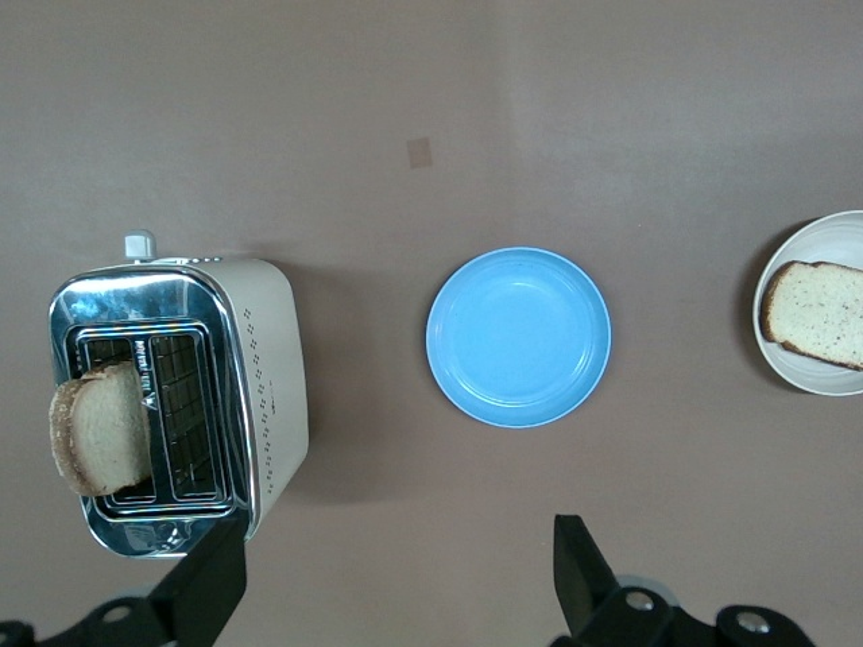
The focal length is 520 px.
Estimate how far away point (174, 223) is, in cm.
57.5
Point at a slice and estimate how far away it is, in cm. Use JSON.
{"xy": [100, 430], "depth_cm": 39.7}
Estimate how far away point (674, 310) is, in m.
0.58
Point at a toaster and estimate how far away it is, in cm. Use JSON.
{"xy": [205, 326], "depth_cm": 40.8}
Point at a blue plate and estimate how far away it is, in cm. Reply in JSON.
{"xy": [519, 326], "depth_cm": 57.6}
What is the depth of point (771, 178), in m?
0.55
